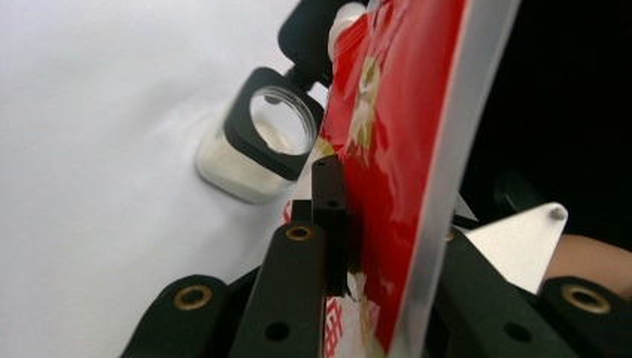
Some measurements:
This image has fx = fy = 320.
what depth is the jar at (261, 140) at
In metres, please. 0.220
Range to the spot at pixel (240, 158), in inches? 9.2
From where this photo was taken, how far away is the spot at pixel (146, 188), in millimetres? 244
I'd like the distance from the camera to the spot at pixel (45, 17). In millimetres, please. 241
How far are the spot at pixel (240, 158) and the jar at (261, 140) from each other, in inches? 1.0
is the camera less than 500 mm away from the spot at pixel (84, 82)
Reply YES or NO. YES.
